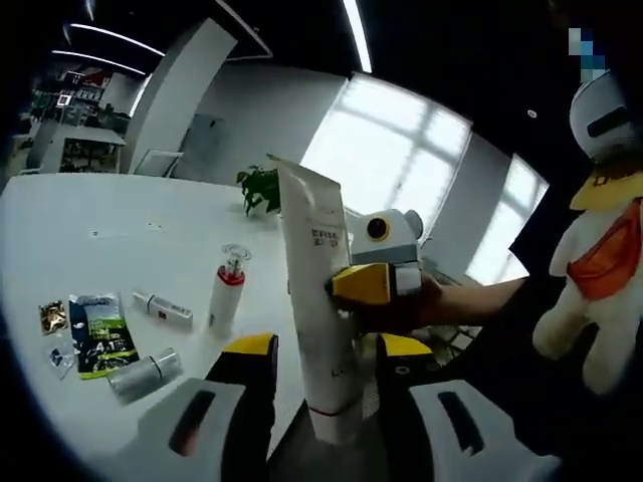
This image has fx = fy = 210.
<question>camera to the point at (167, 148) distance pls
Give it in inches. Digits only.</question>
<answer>84.2</answer>
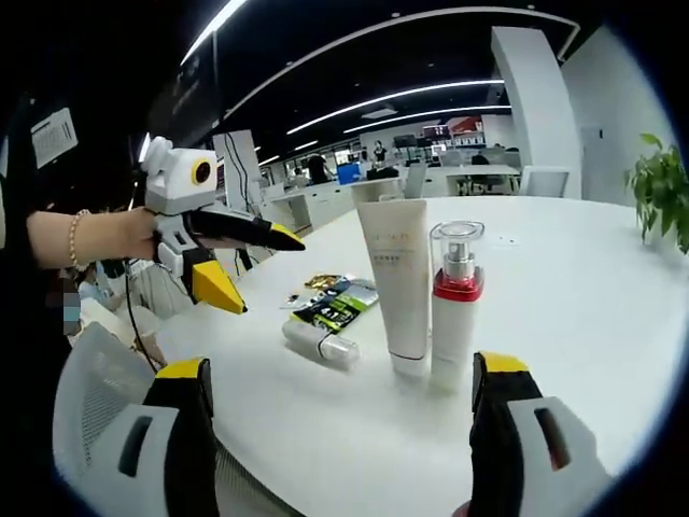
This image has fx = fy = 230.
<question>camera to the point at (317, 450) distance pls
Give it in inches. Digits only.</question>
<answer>6.4</answer>
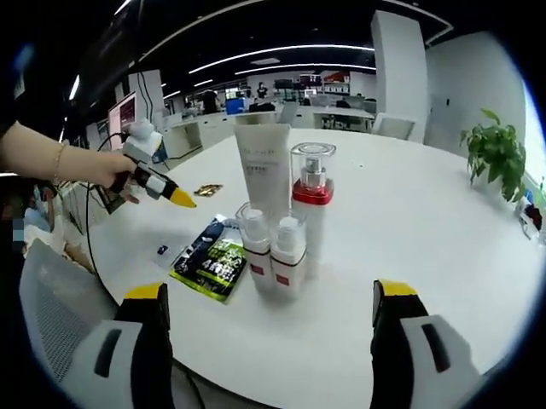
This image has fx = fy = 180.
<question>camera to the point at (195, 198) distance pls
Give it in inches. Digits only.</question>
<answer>17.6</answer>
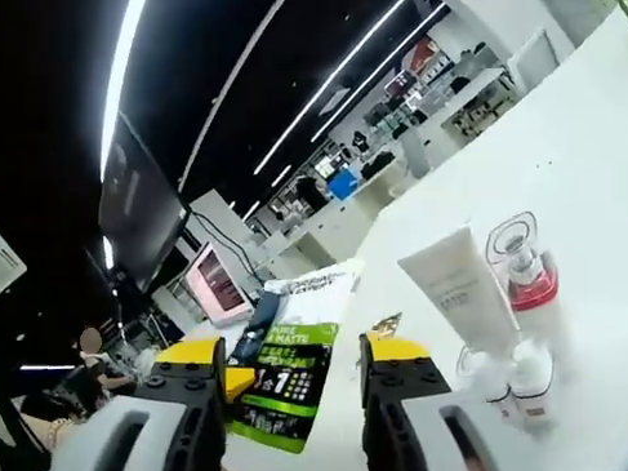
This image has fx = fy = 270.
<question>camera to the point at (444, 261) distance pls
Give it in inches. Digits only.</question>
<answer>6.7</answer>
